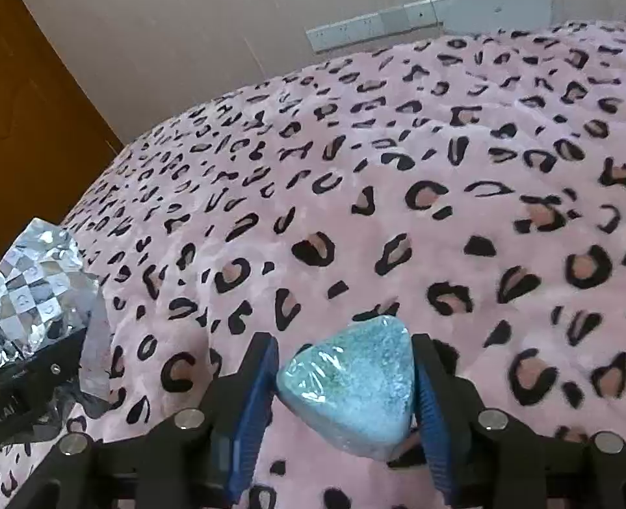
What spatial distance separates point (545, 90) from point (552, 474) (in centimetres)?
43.9

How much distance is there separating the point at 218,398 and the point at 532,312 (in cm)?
22.4

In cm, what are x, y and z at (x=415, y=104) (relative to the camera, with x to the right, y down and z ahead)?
(11.9, -17.7, 43.9)

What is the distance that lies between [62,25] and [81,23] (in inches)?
5.18

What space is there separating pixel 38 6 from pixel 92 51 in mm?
387

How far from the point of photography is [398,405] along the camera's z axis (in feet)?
0.303

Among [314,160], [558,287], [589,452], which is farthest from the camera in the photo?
[314,160]

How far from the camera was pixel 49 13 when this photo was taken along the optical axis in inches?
48.72

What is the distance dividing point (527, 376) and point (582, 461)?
168mm

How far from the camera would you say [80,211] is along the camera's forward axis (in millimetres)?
654

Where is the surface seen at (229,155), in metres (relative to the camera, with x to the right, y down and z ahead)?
(-0.122, -0.142, 0.557)

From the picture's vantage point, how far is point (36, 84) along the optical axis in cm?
134.4

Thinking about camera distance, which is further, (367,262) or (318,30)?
(318,30)

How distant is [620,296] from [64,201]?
187.7cm

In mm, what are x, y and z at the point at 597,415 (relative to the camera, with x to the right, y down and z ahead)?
(158, 94, 170)

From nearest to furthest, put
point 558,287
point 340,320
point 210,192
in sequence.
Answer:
point 558,287, point 340,320, point 210,192

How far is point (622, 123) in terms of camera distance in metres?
0.286

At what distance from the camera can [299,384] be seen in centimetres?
9.4

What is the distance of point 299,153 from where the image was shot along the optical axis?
45.6cm

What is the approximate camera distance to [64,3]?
1193 mm

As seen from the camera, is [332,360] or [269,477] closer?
[332,360]

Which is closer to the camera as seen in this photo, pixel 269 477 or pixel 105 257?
pixel 269 477

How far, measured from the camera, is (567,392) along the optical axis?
0.188 m
